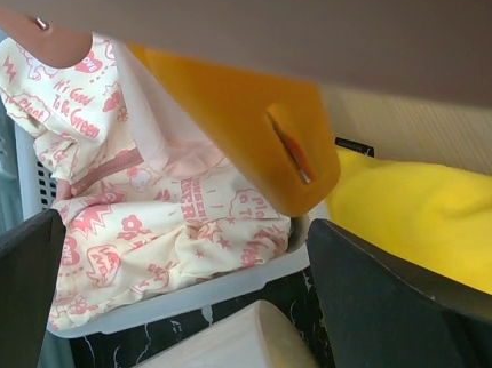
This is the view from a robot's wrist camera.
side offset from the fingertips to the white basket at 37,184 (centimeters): left 14.5
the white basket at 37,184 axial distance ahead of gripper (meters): 0.196
